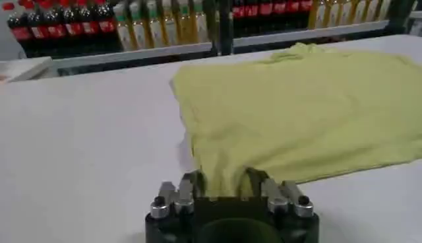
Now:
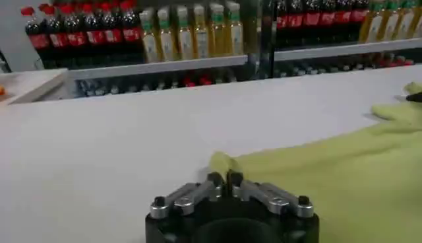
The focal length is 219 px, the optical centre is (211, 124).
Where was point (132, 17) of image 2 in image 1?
[106, 10]
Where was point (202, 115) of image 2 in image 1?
[155, 82]
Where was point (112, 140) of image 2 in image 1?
[89, 99]
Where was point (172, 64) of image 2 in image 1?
[145, 52]
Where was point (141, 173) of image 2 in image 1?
[108, 113]
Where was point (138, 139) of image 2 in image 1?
[108, 97]
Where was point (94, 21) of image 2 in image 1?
[72, 14]
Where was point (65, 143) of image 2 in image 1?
[56, 102]
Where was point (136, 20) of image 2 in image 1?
[111, 12]
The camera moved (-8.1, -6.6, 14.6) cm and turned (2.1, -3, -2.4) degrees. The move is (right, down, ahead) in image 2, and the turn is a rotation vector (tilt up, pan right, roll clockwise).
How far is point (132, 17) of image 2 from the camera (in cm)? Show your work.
In image 1: (106, 10)
Lens distortion: small
Without the rotation = (106, 10) rotated by (-2.1, 3, 2.4) degrees = (126, 19)
Parallax in x = 126 - 132 = -6 px, too small to triangulate
Depth ≈ 85.0 cm
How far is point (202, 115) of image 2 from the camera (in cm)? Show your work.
In image 1: (155, 82)
Lens distortion: small
Without the rotation = (155, 82) rotated by (-2.1, 3, 2.4) degrees = (169, 89)
Parallax in x = 169 - 202 = -33 px
Pixels from centre = 169 - 211 = -42 px
Depth = (focal length * move right - pixels from centre * move ahead) / parallax = (219 * (-8.1) - (-42) * 14.6) / (-33) = (-1773.9 - (-613.2)) / (-33) = -1160.7 / (-33) = 35.2 cm
